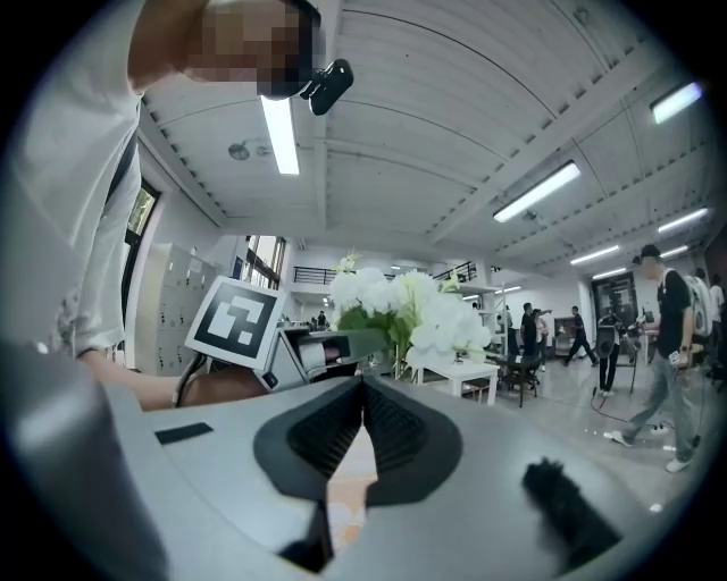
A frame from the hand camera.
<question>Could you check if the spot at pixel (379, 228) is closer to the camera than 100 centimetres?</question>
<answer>No.</answer>
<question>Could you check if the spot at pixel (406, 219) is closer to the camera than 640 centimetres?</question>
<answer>Yes.</answer>
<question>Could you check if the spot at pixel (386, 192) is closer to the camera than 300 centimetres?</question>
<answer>Yes.</answer>
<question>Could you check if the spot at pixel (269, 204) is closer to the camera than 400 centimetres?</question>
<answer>Yes.</answer>
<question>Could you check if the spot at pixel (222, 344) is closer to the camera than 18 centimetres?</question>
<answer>Yes.</answer>
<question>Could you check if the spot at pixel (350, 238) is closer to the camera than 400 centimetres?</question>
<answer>Yes.</answer>
